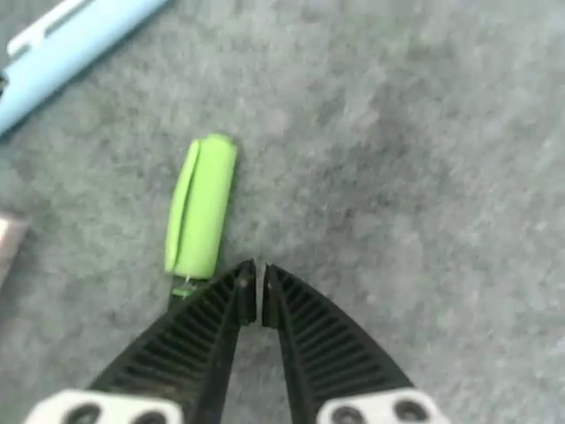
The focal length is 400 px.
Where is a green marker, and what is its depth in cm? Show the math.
Pixel: (201, 206)
Endpoints: (169, 215), (223, 226)
Apparent span = sqrt((223 - 169)^2 + (226 - 215)^2) = 55 px
True span ≈ 1.6 cm
Depth = focal length * true span / apparent span = 400 * 1.6 / 55 = 11.6 cm
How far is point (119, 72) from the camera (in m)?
0.116
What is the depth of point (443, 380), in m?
0.146
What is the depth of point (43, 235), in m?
0.111
